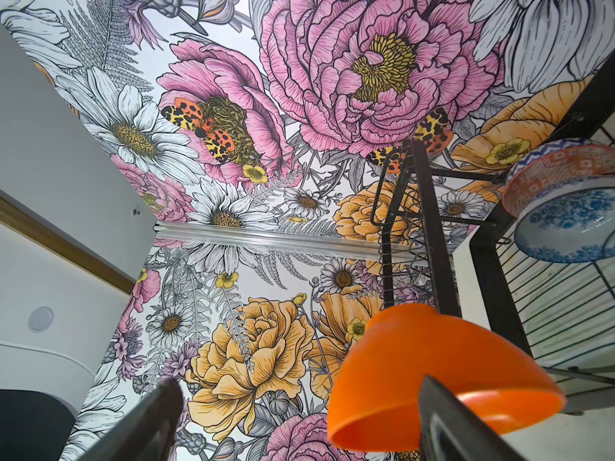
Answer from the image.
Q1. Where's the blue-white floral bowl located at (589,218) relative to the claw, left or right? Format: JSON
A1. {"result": "right"}

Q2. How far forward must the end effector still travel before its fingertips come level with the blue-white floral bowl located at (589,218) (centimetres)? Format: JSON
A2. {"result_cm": 24.9}

